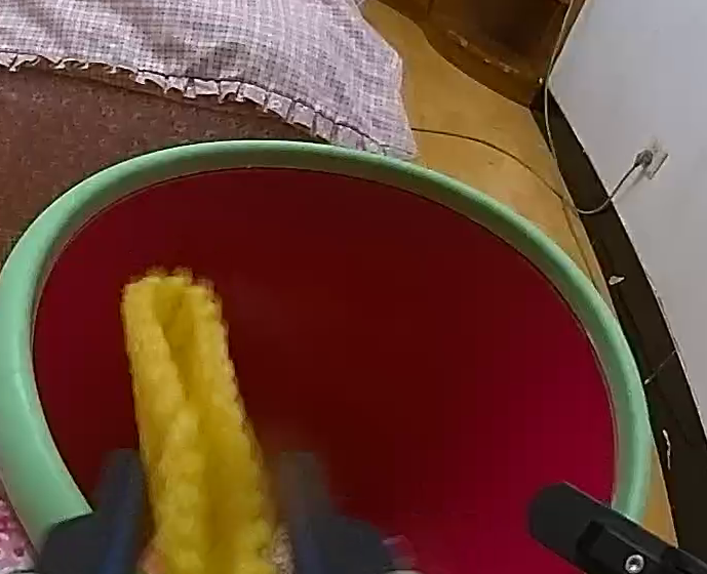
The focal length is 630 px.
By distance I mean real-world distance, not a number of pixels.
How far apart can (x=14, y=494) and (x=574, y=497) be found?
15.0 centimetres

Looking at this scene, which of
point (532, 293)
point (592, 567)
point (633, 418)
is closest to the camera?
point (592, 567)

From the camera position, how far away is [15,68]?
502 mm

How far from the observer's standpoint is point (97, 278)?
0.220 m

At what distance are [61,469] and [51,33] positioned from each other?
0.526 m

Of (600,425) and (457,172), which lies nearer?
(600,425)

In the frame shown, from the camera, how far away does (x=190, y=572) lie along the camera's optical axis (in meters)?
0.093

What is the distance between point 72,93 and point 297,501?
0.532 m

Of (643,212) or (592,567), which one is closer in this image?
(592,567)

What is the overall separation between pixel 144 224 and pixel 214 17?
0.387 meters

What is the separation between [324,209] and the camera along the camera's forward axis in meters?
0.298

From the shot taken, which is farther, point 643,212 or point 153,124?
point 643,212

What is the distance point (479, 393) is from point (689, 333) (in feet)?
3.568

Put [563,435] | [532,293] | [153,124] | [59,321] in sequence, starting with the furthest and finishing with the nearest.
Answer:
[153,124], [532,293], [563,435], [59,321]

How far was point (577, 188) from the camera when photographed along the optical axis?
178.3 centimetres

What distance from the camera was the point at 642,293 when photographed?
1.371m

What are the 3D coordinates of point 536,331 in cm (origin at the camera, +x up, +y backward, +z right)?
(-2.0, -28.8, 8.6)

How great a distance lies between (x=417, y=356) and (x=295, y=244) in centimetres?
9.0

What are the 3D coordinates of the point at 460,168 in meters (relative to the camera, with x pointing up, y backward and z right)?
(0.313, -1.656, 0.291)

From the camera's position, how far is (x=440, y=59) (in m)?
2.270

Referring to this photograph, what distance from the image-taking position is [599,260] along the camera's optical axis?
1.580 metres

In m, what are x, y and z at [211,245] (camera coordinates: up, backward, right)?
(0.019, -0.276, -0.063)

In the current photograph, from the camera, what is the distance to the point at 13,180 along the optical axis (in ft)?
1.816
